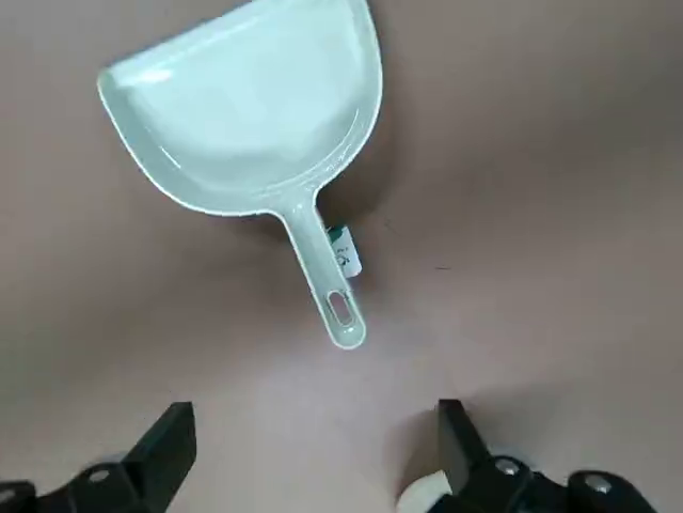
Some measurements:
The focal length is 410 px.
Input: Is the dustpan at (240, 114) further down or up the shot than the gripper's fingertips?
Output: up
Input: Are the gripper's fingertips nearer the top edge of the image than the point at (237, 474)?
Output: yes
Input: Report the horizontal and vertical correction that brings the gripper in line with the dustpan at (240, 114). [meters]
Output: 0.084 meters left, then 0.157 meters up
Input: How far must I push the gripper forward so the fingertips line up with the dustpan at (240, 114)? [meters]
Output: around 0.233 meters
